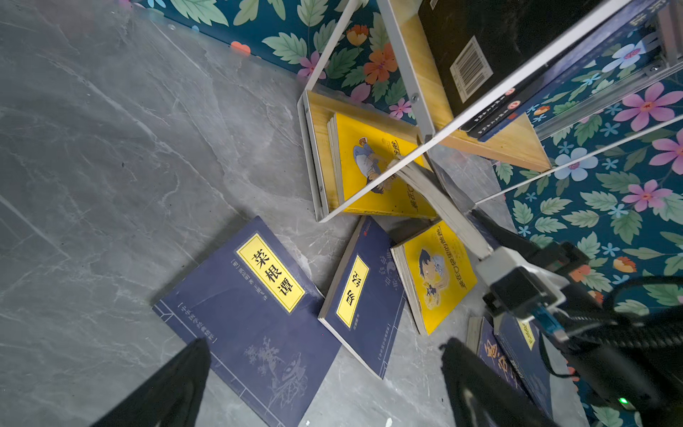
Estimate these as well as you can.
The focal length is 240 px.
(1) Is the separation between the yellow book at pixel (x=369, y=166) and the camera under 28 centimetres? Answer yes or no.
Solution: no
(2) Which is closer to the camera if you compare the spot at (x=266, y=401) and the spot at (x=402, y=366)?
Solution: the spot at (x=266, y=401)
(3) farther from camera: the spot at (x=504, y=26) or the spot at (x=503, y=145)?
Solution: the spot at (x=503, y=145)
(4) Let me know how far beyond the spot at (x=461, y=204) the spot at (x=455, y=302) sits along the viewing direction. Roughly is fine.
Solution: approx. 17 centimetres
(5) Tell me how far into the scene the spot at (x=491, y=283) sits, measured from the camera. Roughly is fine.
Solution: approx. 20 centimetres
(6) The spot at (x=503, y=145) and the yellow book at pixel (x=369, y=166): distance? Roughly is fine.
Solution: approx. 17 centimetres
